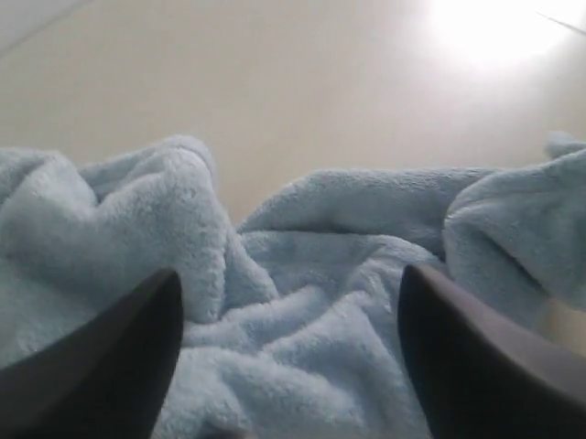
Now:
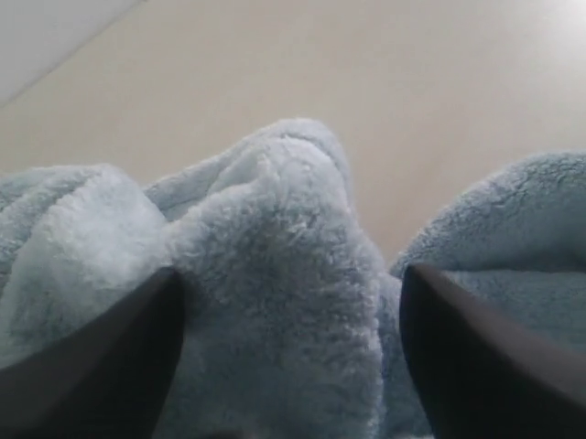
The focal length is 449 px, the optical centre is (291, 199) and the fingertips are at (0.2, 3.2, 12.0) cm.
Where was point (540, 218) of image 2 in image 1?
[314, 204]
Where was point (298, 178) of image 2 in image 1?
[186, 172]
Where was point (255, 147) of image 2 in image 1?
[160, 152]
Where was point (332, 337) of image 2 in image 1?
[202, 254]
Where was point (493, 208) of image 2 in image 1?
[292, 197]
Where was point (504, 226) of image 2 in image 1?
[296, 207]
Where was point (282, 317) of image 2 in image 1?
[174, 246]
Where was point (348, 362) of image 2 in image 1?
[209, 267]
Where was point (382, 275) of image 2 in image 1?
[227, 227]
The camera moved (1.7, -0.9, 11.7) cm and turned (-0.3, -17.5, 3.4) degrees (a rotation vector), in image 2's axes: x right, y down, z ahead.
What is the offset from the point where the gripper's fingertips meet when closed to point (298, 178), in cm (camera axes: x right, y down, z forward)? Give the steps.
In image 1: (186, 172)
Lens distortion: small, but there's too little parallax to triangulate reliably
Depth ~ 12.5 cm
Right of the camera = (x - centre x) * depth / focal length = (298 - 291) * 12.5 / 449 = 0.2 cm
Down from the camera = (y - centre y) * depth / focal length = (178 - 199) * 12.5 / 449 = -0.6 cm
From the fingertips = (right, down, depth) - fingertips = (0.2, -0.6, 12.5) - (0.2, 3.2, 12.0) = (0.0, -3.8, 0.5) cm
Would closing now pinch that exact spot? no
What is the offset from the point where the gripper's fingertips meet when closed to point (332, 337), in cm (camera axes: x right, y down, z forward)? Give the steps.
In image 1: (202, 254)
Lens distortion: small
Without the rotation = (202, 254) rotated by (0.3, 17.5, -3.4) degrees = (344, 252)
Parallax in y = 252 - 337 = -85 px
Pixels from centre = 252 - 199 = 53 px
Depth = (focal length * move down - pixels from centre * move ahead) / parallax = (449 * (-0.9) - 53 * 11.7) / (-85) = (-404.1 - 620.1) / (-85) = -1024.2 / (-85) = 12.0 cm
Right of the camera = (x - centre x) * depth / focal length = (332 - 291) * 12.0 / 449 = 1.1 cm
Down from the camera = (y - centre y) * depth / focal length = (337 - 199) * 12.0 / 449 = 3.7 cm
From the fingertips = (right, down, depth) - fingertips = (1.1, 3.7, 12.0) - (0.2, 3.2, 12.0) = (0.9, 0.5, 0.0) cm
Would closing now pinch that exact spot? yes
